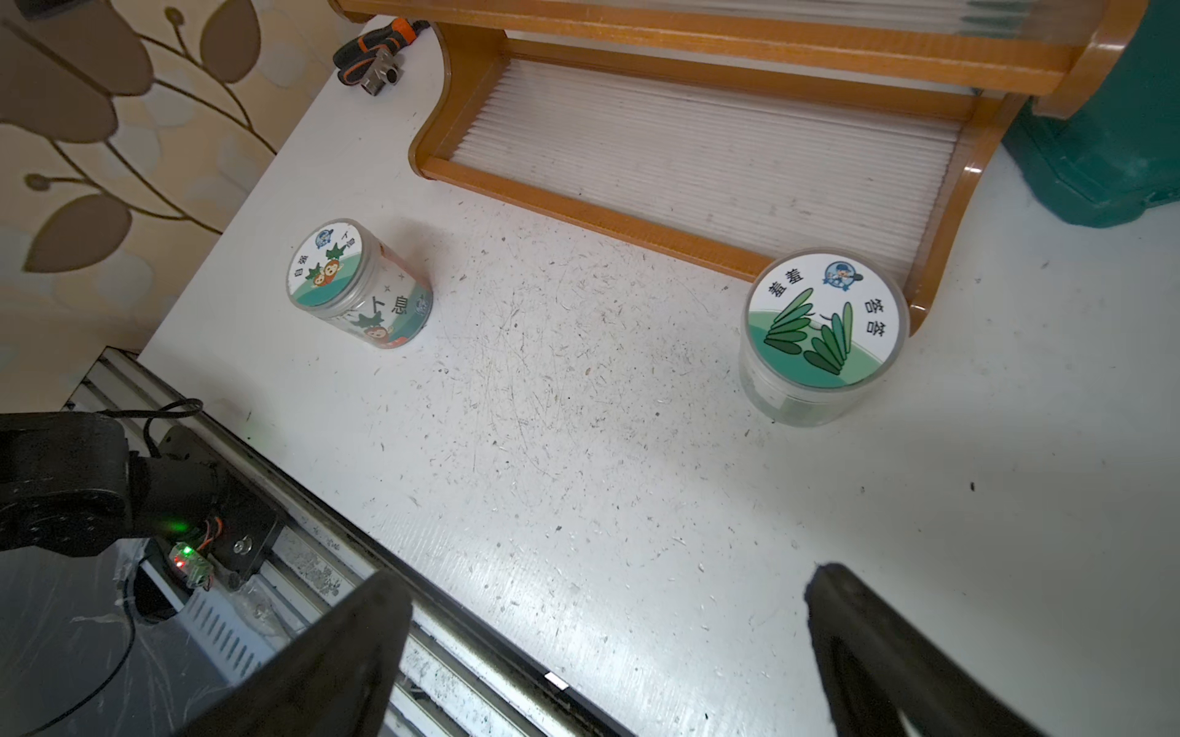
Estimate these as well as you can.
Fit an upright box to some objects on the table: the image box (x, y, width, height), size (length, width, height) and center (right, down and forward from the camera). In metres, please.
- round plastic jar: [739, 249, 170, 178], [0.085, 0.077, 0.087], [0.138, -0.010, 0.264] m

